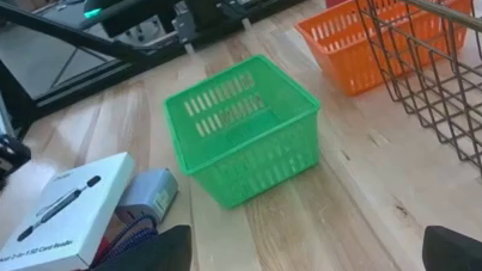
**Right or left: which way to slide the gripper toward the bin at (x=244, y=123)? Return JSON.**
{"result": "left"}

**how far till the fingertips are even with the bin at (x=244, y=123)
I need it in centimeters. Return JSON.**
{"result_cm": 31.0}

